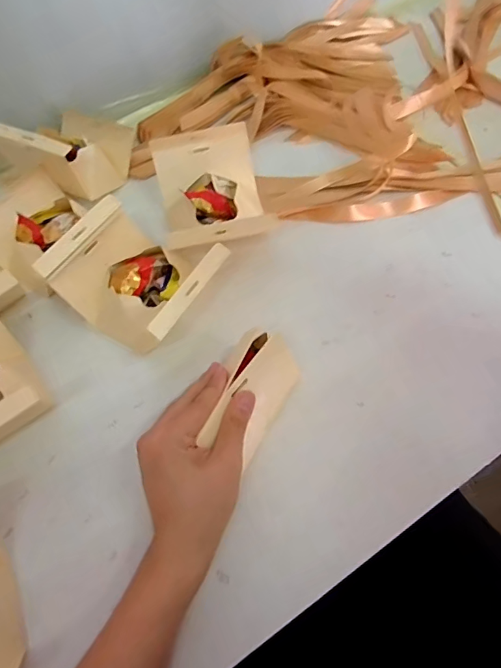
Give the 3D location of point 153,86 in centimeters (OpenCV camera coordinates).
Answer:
(-14.8, -37.7, 66.3)

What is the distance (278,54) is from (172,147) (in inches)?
11.89

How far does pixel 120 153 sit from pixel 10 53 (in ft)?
0.589

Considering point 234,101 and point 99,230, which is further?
point 234,101

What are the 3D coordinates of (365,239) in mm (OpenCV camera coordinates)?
(145, -119, 548)

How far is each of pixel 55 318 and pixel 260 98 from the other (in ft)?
1.432

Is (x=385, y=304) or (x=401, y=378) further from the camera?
(x=385, y=304)

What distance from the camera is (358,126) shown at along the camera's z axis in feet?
1.950

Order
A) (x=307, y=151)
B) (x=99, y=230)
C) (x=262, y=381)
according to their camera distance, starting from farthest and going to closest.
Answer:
1. (x=307, y=151)
2. (x=99, y=230)
3. (x=262, y=381)

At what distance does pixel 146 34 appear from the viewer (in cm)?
62.2

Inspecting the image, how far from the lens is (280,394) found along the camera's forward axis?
0.420 m

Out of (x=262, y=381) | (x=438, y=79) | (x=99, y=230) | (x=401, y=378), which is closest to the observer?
(x=262, y=381)

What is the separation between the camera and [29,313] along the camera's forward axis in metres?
0.519

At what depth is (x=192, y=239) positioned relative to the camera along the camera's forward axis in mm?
521

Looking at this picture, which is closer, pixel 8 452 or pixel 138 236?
pixel 8 452

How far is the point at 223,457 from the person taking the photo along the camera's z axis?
350 mm

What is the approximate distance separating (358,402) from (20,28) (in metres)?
0.625

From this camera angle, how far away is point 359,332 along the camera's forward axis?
47.9 cm

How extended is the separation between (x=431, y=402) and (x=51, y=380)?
0.397 meters

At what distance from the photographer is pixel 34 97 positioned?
2.008ft

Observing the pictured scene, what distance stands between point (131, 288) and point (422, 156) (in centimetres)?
44.3

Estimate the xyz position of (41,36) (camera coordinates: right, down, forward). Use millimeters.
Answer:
(-275, -391, 572)

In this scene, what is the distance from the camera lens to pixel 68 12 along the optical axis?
569 mm
